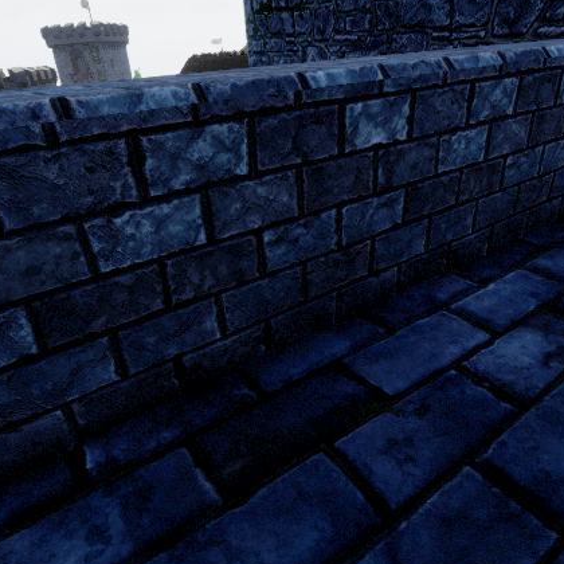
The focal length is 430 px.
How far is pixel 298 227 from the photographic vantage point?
5.26 ft

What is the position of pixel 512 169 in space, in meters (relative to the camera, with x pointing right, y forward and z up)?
(1.22, 2.31, 0.59)

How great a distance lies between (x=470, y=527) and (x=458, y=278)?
4.42ft

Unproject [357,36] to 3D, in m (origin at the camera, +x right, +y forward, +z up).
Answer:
(1.24, 7.10, 4.03)

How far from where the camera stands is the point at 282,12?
27.5 ft

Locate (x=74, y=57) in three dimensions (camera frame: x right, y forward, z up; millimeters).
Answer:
(-38478, 78524, 41594)

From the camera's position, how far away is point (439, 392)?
1521 millimetres

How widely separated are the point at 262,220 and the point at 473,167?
1.21 meters

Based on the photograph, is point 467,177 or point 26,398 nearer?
point 26,398

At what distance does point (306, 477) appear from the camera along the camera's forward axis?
123 cm

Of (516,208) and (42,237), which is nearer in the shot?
(42,237)

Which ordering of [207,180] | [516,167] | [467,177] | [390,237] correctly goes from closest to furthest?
[207,180], [390,237], [467,177], [516,167]

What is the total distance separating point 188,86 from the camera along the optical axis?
1229 mm

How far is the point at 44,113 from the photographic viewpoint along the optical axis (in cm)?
103

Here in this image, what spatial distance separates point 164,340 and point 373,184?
102 centimetres

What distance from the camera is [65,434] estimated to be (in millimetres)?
1351

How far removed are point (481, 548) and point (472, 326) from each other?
990 millimetres

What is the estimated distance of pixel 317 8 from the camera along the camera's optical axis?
762 centimetres

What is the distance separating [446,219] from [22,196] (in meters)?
1.81

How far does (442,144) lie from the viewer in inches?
75.1

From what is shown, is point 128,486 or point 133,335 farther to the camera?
point 133,335

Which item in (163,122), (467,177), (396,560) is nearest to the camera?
(396,560)

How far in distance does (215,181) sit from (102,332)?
579mm
